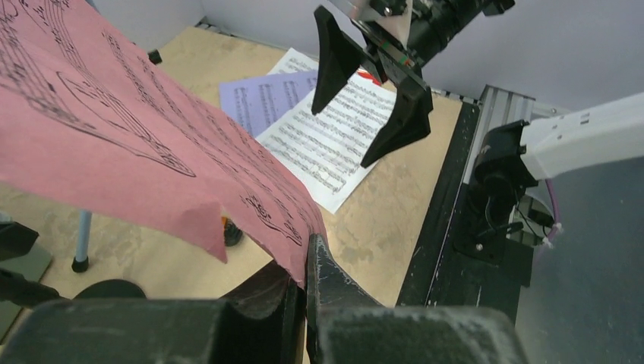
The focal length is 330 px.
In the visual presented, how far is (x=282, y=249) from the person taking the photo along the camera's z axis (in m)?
0.105

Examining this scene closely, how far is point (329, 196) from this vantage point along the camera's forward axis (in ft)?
1.796

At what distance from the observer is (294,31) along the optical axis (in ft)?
2.616

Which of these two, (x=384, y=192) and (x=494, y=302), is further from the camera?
(x=384, y=192)

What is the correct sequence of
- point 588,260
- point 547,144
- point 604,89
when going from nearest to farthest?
1. point 547,144
2. point 588,260
3. point 604,89

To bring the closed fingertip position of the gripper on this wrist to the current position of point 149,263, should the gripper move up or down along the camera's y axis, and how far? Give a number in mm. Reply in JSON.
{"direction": "down", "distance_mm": 95}

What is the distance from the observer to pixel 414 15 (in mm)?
294

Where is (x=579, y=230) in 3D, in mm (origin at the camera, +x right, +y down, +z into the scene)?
(395, 73, 505)

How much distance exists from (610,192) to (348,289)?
0.659 metres

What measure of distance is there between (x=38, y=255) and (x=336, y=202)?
0.439 meters

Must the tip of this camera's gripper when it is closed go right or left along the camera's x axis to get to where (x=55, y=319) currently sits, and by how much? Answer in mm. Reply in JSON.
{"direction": "left", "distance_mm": 19}

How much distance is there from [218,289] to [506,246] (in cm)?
42.9

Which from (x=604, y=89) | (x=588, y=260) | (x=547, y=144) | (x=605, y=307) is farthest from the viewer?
(x=604, y=89)

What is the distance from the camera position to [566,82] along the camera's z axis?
2.017 feet

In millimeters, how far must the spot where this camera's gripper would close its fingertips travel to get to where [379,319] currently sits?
117

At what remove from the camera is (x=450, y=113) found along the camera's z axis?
2.156 feet

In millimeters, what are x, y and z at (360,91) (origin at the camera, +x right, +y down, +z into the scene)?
(72, -193, 686)

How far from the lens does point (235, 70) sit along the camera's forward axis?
28.90 inches

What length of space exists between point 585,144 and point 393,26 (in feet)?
0.843

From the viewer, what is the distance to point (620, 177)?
55.7 centimetres

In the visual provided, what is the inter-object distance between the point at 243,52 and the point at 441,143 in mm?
499

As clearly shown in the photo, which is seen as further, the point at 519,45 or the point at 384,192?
the point at 519,45

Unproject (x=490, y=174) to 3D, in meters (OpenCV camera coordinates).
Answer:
(0.214, -0.012, 0.423)

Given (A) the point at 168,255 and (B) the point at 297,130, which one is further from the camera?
(B) the point at 297,130

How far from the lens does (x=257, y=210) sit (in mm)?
111

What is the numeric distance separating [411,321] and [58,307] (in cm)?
3.5

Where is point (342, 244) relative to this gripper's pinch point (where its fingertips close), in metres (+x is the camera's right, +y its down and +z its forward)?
(0.032, 0.069, 0.353)
